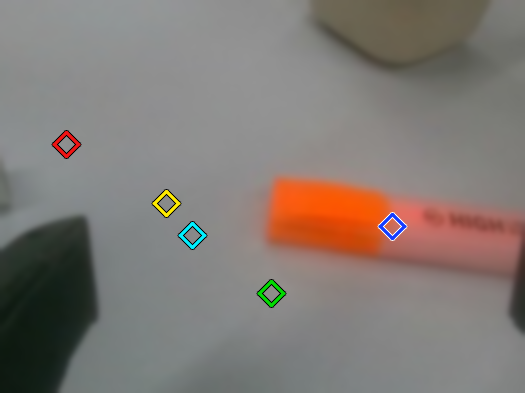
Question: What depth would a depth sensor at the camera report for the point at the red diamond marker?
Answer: 19.3 cm.

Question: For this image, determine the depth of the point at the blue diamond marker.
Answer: 16.4 cm.

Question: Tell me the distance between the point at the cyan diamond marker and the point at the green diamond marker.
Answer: 3.5 cm.

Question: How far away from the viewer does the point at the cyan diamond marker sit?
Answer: 16.9 cm.

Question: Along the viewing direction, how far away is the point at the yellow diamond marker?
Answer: 17.8 cm.

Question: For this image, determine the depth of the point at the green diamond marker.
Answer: 15.7 cm.

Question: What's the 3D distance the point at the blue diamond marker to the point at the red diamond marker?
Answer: 13.1 cm.

